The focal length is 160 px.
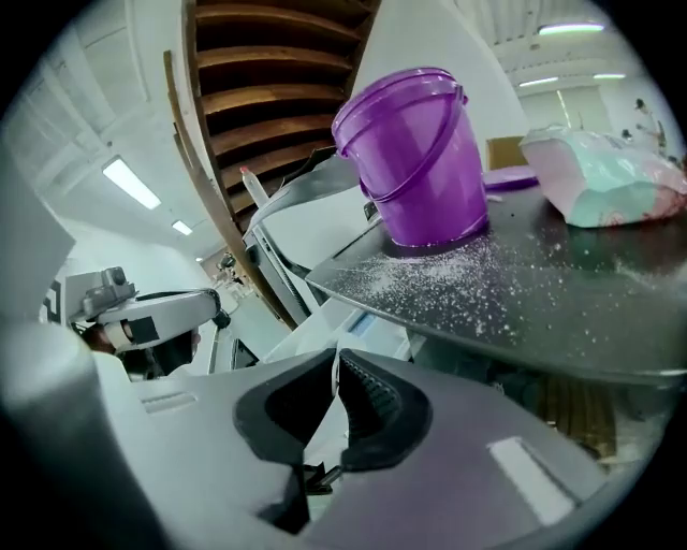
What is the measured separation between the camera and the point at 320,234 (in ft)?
1.570

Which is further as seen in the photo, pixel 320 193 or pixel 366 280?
pixel 320 193

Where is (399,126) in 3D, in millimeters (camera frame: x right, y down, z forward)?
(50, -120, 105)

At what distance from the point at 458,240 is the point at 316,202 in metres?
0.388

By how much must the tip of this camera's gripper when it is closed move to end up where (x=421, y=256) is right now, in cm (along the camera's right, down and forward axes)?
(8.8, -6.7, 4.6)

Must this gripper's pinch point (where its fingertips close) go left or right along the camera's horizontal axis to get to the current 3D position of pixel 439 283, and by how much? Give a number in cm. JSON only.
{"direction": "right", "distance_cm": 8.0}

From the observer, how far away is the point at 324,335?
0.224 meters

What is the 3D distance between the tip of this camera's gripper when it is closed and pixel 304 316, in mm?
683

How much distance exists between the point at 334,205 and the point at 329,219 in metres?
0.045

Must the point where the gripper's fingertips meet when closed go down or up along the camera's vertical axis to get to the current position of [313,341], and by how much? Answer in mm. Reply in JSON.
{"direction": "down", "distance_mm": 49}

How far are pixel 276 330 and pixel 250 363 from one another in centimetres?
194.6

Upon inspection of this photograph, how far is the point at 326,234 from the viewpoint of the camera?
47.7cm

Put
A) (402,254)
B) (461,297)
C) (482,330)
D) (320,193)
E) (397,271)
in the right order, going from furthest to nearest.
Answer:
(320,193), (402,254), (397,271), (461,297), (482,330)

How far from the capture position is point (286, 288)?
711 mm

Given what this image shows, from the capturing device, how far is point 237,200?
1221 millimetres

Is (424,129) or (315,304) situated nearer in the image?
(424,129)

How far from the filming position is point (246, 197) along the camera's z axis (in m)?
1.271

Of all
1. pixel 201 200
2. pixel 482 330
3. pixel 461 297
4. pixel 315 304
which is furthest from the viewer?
pixel 201 200

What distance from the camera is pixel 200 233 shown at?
3430 millimetres

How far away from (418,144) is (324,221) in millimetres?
371

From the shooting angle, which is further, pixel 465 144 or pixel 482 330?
pixel 465 144

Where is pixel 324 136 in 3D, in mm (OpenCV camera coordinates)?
(-164, -1369, 1395)

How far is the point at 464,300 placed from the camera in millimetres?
86

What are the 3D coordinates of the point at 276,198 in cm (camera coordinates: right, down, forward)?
(-21.4, -23.9, 49.6)

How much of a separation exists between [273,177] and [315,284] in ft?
5.282

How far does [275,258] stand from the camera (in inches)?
24.38

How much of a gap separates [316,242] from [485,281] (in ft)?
1.479
